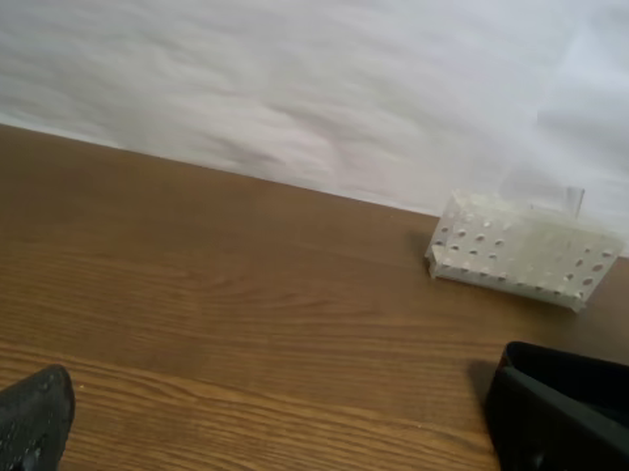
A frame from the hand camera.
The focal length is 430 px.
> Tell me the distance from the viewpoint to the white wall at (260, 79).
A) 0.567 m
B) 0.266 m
A
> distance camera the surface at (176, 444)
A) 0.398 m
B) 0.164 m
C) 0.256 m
C
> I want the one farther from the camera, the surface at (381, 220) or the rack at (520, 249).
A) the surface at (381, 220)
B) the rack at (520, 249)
A
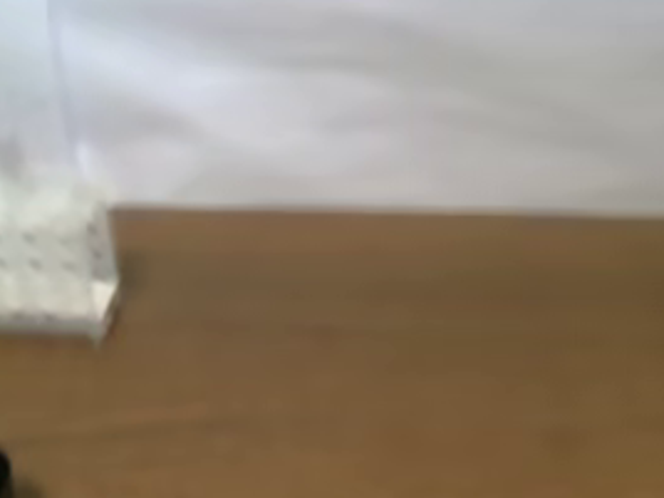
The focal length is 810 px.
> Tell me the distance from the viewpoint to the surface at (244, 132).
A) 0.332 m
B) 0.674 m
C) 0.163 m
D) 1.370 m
B
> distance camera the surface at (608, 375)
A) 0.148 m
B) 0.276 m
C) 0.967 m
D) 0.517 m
D
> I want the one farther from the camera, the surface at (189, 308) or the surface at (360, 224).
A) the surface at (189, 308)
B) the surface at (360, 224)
B
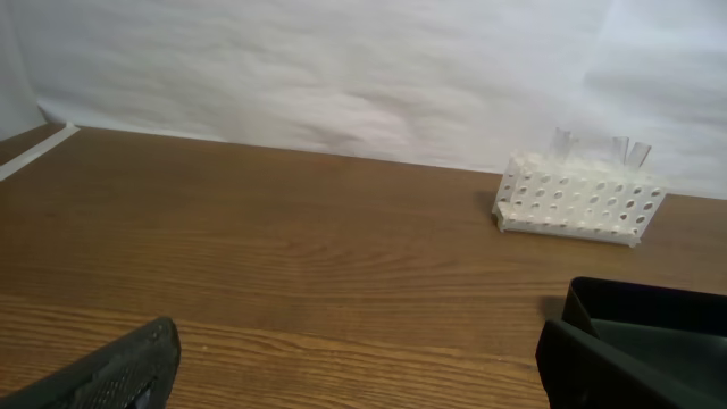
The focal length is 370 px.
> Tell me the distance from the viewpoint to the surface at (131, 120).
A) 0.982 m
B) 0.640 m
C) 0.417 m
B
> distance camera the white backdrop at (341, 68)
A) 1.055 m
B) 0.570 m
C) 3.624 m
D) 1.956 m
B
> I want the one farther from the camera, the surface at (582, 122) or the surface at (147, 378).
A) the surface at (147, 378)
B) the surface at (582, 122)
B
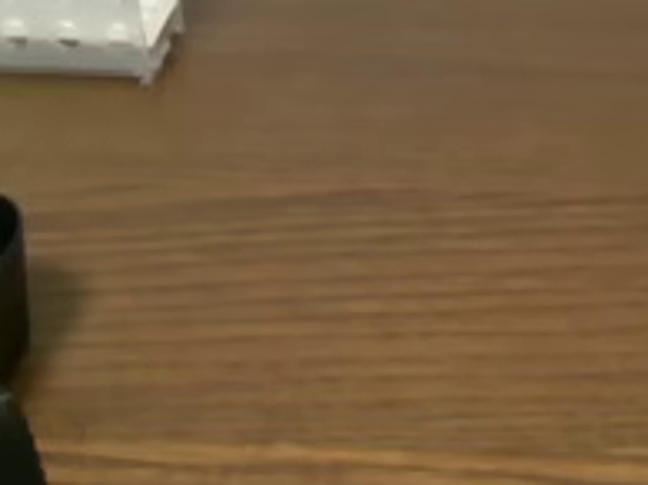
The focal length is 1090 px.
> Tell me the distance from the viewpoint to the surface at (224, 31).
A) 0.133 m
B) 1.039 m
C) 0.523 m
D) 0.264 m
C
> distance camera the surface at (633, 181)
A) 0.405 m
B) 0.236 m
A
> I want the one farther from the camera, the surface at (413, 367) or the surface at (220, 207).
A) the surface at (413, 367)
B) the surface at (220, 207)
B
